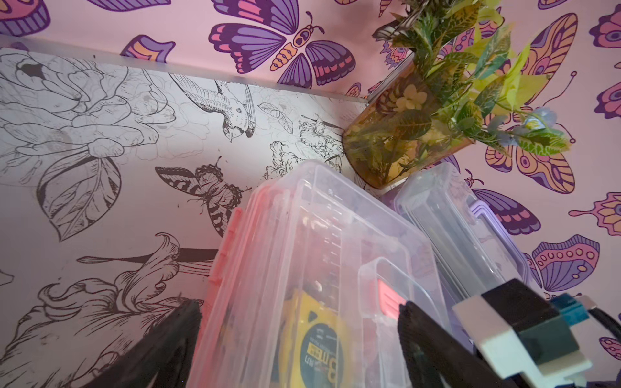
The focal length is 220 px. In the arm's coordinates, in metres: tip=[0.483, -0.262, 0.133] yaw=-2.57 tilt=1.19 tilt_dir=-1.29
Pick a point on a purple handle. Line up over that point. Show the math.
Purple handle: at (479, 208)
Going straight down, the gripper lands at: (214, 333)
Error right in the image ≈ 0.309 m
Error up in the image ≈ 0.149 m
Image right, in the arm's axes = (cos(yaw), sin(yaw)) = (cos(-2.57), sin(-2.57)) = (-0.841, -0.541)
Image up, in the arm's axes = (-sin(yaw), cos(yaw)) = (0.541, -0.841)
Move = error right × image right + error up × image up = 0.309 × (-0.841, -0.541) + 0.149 × (0.541, -0.841) = (-0.179, -0.292) m
Target = tip + move = (0.483, -0.262) + (-0.179, -0.292) = (0.304, -0.554) m
Distance to move = √((-0.179)² + (-0.292)²) = 0.342 m
Already lined up (within 0.02 m)? 0.342 ≥ 0.02, so no
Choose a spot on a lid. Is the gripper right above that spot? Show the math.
Lid: at (477, 252)
Going straight down, the gripper lands at: (214, 333)
Error right in the image ≈ 0.273 m
Error up in the image ≈ 0.084 m
Image right, in the arm's axes = (cos(yaw), sin(yaw)) = (cos(-2.57), sin(-2.57)) = (-0.841, -0.541)
Image up, in the arm's axes = (-sin(yaw), cos(yaw)) = (0.541, -0.841)
Move = error right × image right + error up × image up = 0.273 × (-0.841, -0.541) + 0.084 × (0.541, -0.841) = (-0.184, -0.218) m
Target = tip + move = (0.483, -0.262) + (-0.184, -0.218) = (0.299, -0.480) m
Distance to move = √((-0.184)² + (-0.218)²) = 0.285 m
Lined up (within 0.02 m)? 0.285 ≥ 0.02, so no
